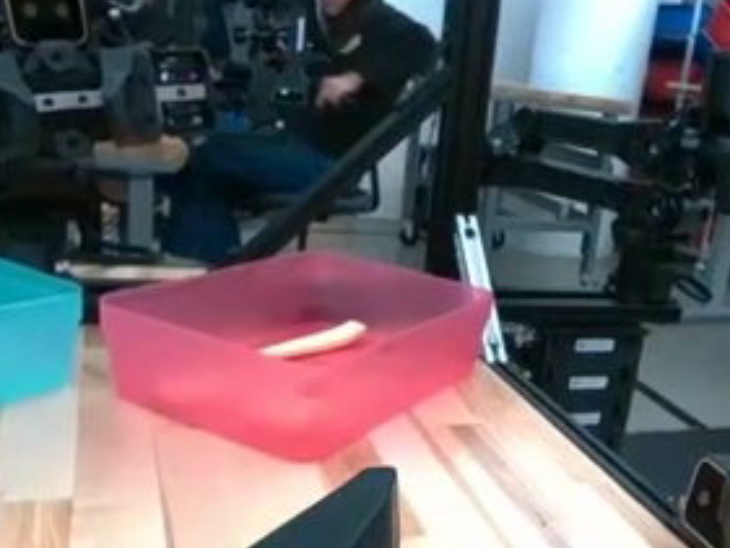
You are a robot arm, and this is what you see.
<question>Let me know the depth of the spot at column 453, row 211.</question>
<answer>783 millimetres.</answer>
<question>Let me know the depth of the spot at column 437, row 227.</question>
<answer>793 millimetres.</answer>
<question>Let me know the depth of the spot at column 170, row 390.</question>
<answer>550 millimetres.</answer>
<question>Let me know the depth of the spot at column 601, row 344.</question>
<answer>853 millimetres.</answer>
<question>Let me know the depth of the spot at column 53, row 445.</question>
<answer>510 millimetres.</answer>
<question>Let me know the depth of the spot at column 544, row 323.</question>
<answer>835 millimetres.</answer>
